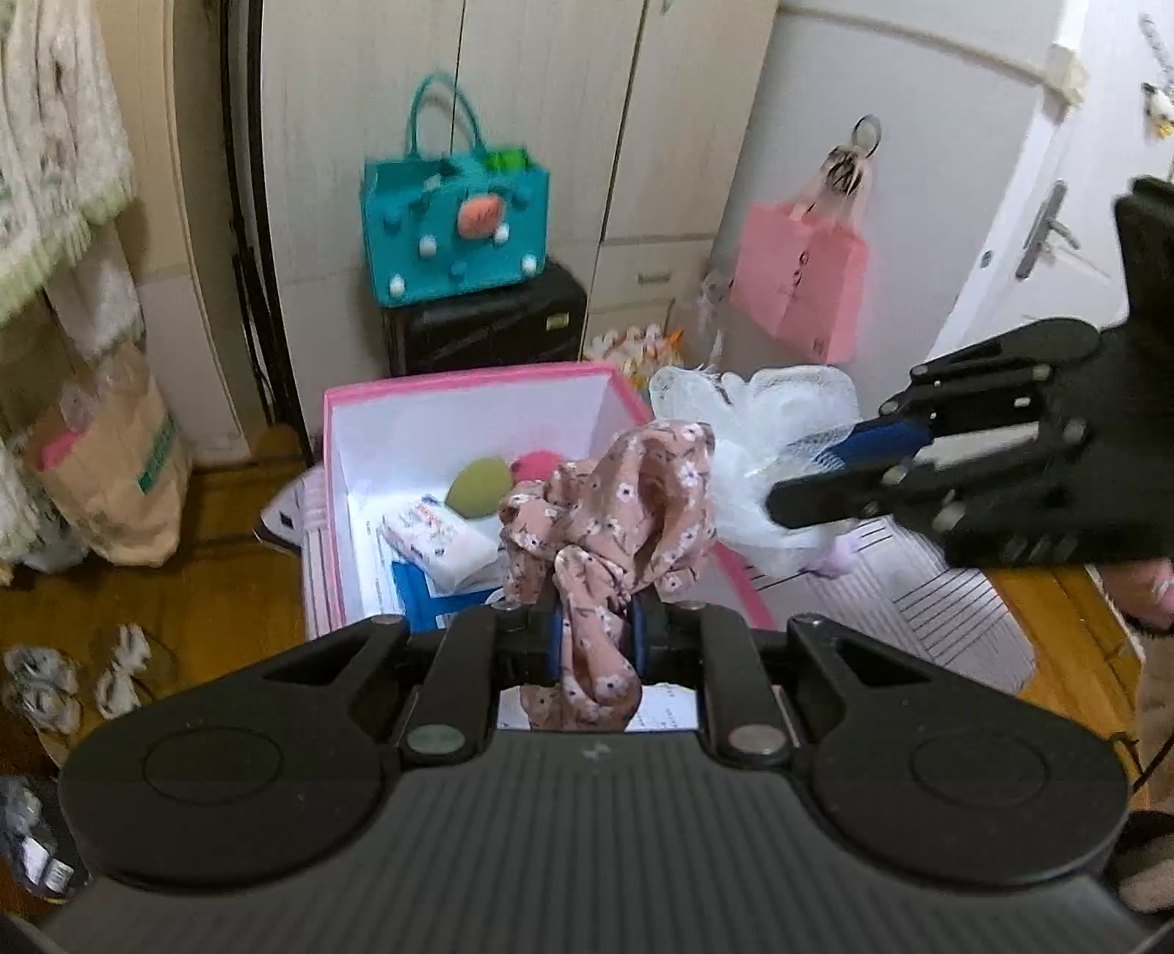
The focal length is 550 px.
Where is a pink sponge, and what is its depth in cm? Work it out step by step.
Pixel: (531, 464)
Endpoints: (511, 469), (562, 462)
Apparent size = √((562 − 511)² + (469 − 462)²) = 51 px
Real size ≈ 3.8 cm
Depth = focal length × real size ÷ apparent size = 550 × 3.8 ÷ 51 = 41.0 cm
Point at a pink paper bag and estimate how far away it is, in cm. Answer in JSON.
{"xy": [799, 282], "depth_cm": 103.0}
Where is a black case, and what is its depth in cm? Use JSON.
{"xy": [487, 323], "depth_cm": 89.9}
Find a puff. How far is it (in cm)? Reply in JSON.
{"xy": [763, 434], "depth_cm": 17.8}
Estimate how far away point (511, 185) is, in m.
0.776
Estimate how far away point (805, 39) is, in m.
0.897
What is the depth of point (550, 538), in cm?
13.2
